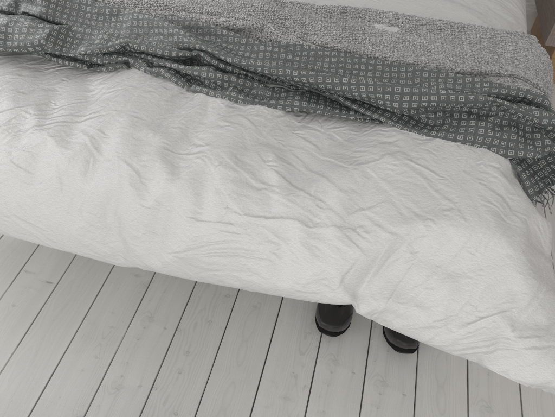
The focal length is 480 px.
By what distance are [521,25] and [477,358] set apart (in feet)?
4.29

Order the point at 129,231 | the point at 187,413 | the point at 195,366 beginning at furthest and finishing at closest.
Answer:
the point at 195,366, the point at 187,413, the point at 129,231

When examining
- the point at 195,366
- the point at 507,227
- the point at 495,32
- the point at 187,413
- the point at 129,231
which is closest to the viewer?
the point at 507,227

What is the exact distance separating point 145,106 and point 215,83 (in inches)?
8.1

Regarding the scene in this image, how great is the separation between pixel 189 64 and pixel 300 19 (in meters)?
0.39

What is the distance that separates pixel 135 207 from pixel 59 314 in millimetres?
559

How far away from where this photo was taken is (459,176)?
1162mm

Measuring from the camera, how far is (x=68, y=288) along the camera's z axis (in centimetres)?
155

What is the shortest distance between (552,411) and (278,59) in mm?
1250

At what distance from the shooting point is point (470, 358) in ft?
3.59

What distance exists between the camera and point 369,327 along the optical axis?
1478mm

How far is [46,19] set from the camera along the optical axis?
1540 mm

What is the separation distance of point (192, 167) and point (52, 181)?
14.2 inches

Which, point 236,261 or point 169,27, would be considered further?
point 169,27

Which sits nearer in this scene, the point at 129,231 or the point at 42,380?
the point at 129,231

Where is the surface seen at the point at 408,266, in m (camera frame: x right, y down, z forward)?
(0.30, 0.13, 1.10)

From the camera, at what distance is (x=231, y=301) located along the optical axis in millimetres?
1528

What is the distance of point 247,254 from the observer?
3.70 feet

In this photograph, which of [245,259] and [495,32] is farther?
[495,32]

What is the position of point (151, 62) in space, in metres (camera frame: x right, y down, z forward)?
(-0.37, -0.43, 1.41)

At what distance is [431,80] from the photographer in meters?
1.33

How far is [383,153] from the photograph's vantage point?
120 cm

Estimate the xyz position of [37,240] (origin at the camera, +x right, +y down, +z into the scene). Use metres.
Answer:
(-0.64, 0.08, 1.27)
